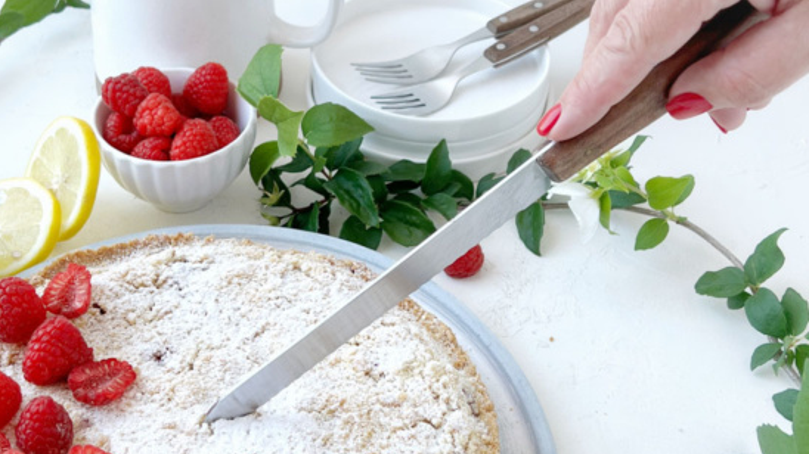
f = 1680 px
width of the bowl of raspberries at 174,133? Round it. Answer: ~3 in
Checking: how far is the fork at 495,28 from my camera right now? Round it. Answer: ~38 in
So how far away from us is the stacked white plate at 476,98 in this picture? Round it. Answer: ~37 in
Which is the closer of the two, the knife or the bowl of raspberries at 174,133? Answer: the knife
